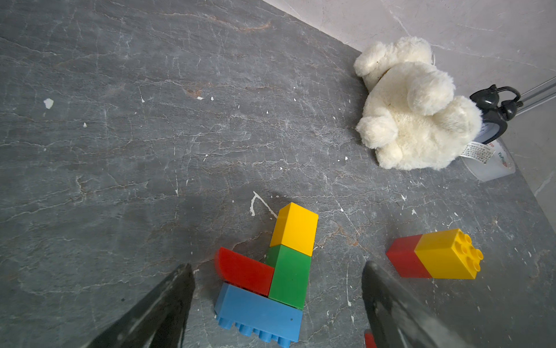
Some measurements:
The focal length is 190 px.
[request] In 3D, how far are the fingertips from the blue brick seen at <263, 317>? I need it in metres.
[reply] 0.074
[request] Relative to my gripper, is the yellow brick seen at <294, 233> on the left or the right?
[reply] right
[request] How far must I push the gripper forward so the fingertips line up with the green brick seen at <290, 262>? I need it in metres.
[reply] 0.052
